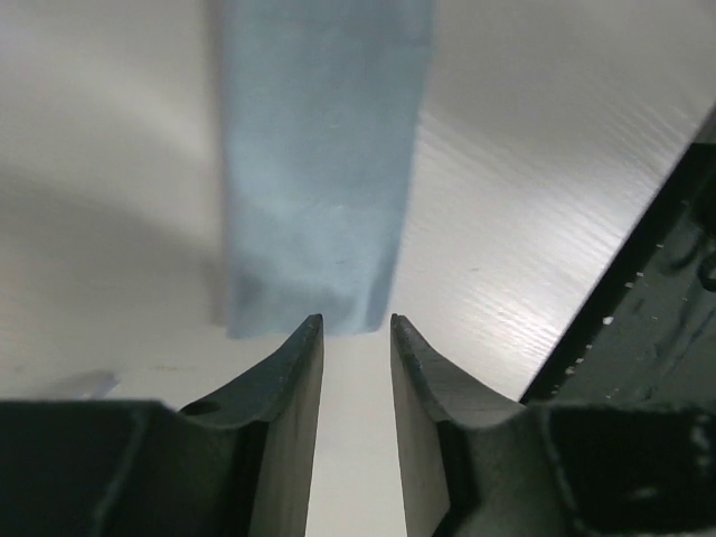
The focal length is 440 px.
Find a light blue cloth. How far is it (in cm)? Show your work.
Location: (324, 75)
Edge pixels: (228, 168), (410, 168)
Size in the image = 410 - 228 = 182 px
Actual size ≈ 6.7 cm
Depth = focal length · actual size / size in the image = 440 · 6.7 / 182 = 16.2 cm
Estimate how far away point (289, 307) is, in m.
0.172
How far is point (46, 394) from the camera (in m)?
0.156
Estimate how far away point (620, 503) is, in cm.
3.0
